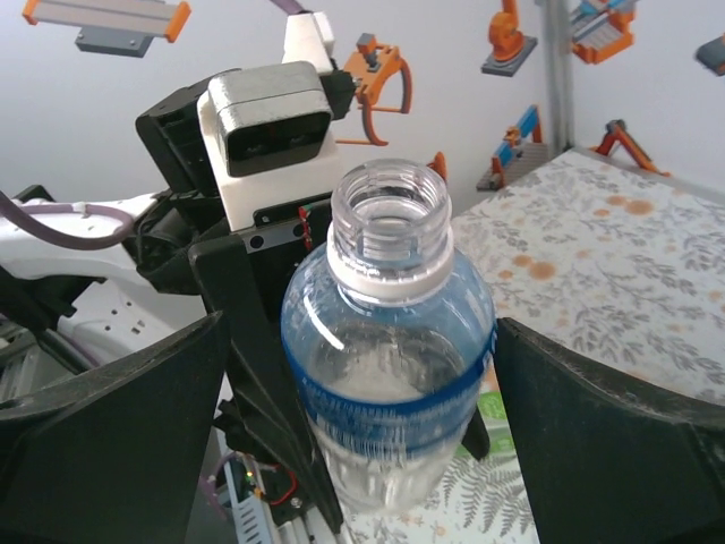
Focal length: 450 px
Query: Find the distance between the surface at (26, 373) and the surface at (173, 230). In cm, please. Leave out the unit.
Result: 80.3
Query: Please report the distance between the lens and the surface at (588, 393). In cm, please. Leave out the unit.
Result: 8.6
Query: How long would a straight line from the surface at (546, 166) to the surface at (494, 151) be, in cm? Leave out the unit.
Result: 10.8
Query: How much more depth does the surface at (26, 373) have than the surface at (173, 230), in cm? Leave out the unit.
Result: 55.8
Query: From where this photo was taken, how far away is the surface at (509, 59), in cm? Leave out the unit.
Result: 82.7
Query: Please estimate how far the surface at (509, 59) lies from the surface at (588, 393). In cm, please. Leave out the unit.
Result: 88.1
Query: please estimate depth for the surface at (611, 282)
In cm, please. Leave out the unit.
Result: 63.9
